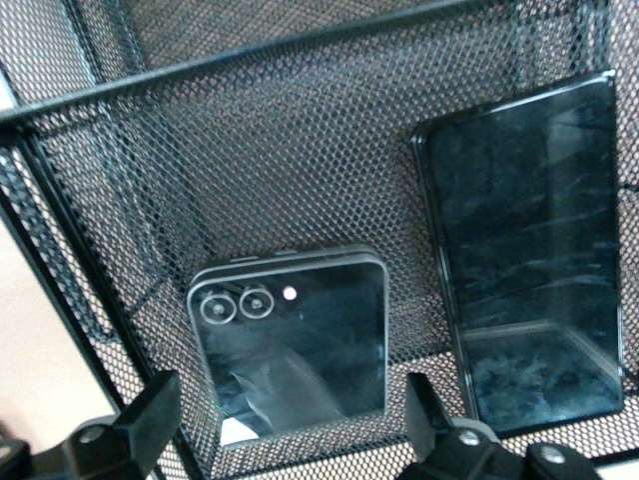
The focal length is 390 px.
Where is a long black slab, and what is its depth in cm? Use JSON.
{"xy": [529, 250], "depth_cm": 15.2}
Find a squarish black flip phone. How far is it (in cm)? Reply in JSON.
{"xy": [290, 345], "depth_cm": 16.0}
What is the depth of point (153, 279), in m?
0.196
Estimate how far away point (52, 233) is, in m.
0.138
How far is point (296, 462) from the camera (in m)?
0.204
